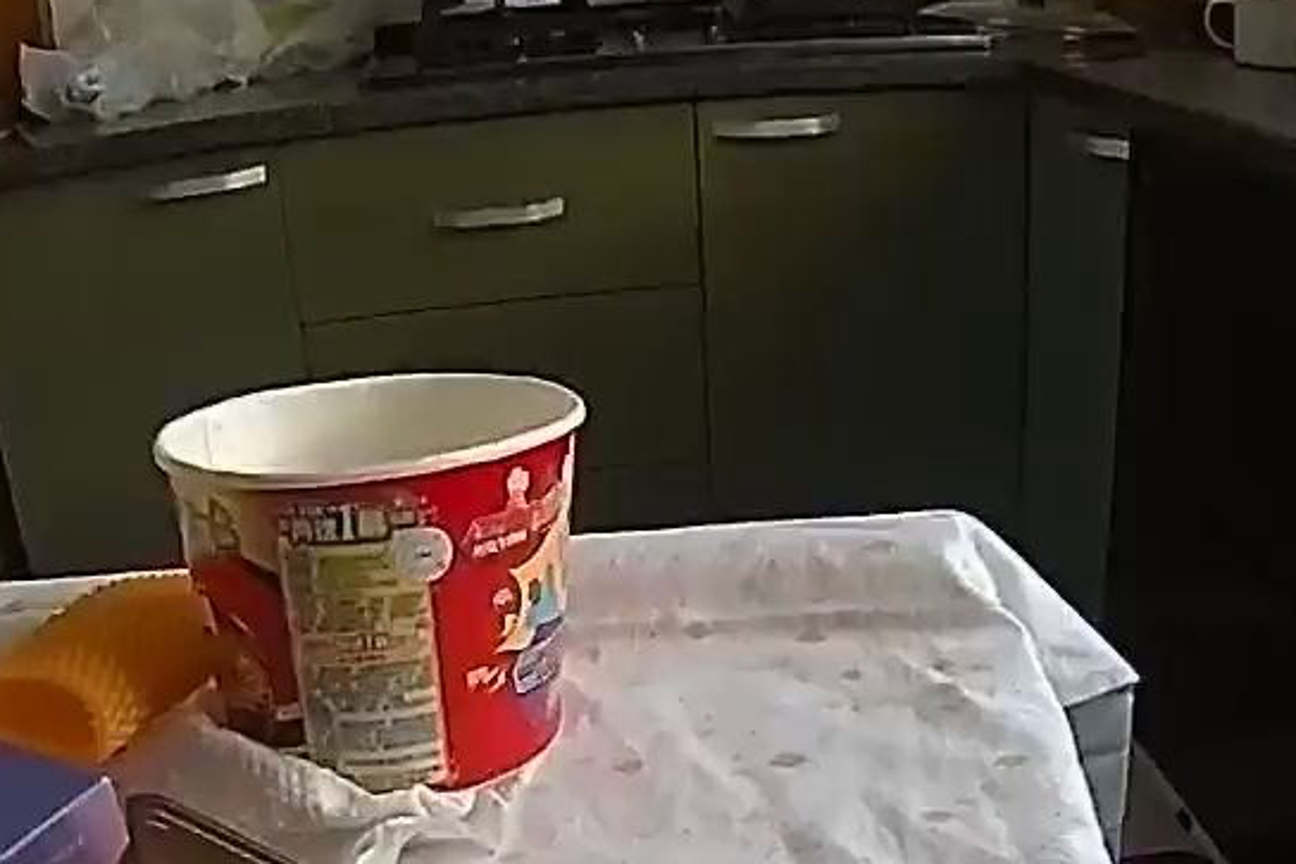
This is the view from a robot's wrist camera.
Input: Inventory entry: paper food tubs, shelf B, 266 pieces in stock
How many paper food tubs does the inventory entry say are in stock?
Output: The entry says there are 266 pieces in stock.
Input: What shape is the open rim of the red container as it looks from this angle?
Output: The rim looks like an oval from this angle.
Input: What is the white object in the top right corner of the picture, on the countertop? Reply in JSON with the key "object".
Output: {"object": "mug"}
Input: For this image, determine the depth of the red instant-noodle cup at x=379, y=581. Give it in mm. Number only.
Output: 390
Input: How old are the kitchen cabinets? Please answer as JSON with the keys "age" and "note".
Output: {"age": null, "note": "The photo doesn't show how old the cabinets are, so I can't tell."}
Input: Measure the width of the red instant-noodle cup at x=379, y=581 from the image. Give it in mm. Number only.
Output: 109
